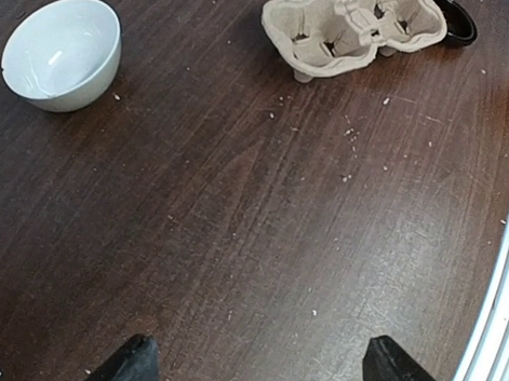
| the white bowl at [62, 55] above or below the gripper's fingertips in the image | above |
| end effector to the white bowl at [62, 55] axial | 0.271 metres |
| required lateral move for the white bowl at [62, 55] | left |
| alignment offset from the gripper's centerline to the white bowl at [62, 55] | 0.201 metres left, then 0.059 metres up |
